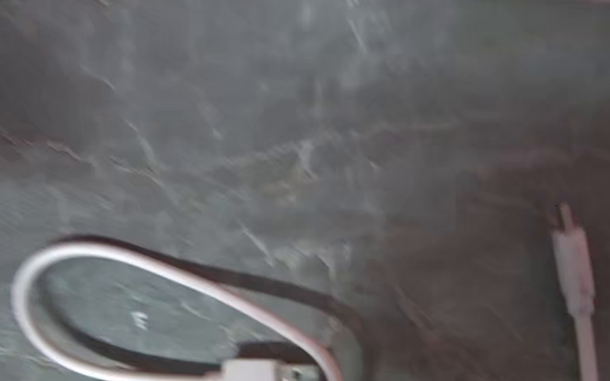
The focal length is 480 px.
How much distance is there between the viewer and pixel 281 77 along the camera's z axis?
0.16 meters

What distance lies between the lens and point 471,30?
14.7cm

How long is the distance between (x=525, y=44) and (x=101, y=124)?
13.8 centimetres

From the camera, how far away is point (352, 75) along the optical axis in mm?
154

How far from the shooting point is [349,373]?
5.63 inches

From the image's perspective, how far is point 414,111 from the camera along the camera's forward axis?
14.8 centimetres

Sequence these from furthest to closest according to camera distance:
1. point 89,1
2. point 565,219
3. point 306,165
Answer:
point 89,1 > point 306,165 > point 565,219

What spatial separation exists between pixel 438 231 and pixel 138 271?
0.328 feet

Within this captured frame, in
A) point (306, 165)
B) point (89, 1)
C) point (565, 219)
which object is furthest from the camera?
point (89, 1)

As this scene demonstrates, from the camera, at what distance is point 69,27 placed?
0.18 meters

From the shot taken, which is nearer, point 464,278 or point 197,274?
point 464,278

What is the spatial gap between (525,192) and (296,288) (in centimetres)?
7.4

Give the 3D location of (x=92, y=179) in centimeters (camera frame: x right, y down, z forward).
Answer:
(-7.3, -0.2, 17.2)

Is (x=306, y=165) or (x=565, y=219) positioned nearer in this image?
(x=565, y=219)

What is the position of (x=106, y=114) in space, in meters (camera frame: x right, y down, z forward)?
(-0.067, -0.023, 0.173)

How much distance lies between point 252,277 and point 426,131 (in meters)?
0.07

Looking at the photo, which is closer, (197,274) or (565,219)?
(565,219)

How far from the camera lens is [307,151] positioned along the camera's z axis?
0.15 meters

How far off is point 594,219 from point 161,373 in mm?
143

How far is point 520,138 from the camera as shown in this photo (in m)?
0.14

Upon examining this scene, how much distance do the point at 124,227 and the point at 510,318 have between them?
0.421ft

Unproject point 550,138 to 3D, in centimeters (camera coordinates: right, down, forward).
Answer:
(7.1, -1.3, 13.8)

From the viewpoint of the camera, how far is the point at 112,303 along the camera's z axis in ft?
0.54
